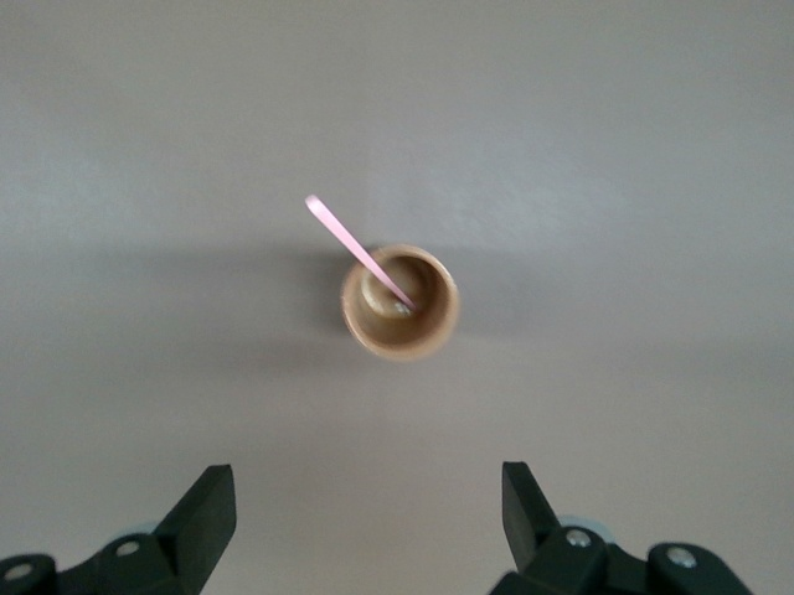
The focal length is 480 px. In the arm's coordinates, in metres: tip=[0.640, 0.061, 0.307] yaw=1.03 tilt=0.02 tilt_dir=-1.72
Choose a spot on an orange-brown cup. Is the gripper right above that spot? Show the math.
Orange-brown cup: pixel (398, 334)
Where the gripper would land: (390, 334)
Error right in the image ≈ 0.007 m
Error up in the image ≈ -0.002 m
Image right, in the arm's axes = (cos(yaw), sin(yaw)) = (cos(1.03), sin(1.03)) = (0.515, 0.857)
Image up, in the arm's axes = (-sin(yaw), cos(yaw)) = (-0.857, 0.515)
Move = error right * image right + error up * image up = 0.007 * (0.515, 0.857) + (-0.002) * (-0.857, 0.515) = (0.005, 0.005) m
New position = tip + move = (0.640, 0.061) + (0.005, 0.005) = (0.645, 0.066) m
Length of the move = sqrt(0.005^2 + 0.005^2) = 0.007 m
Lined up (within 0.02 m)? 0.007 < 0.02, so yes
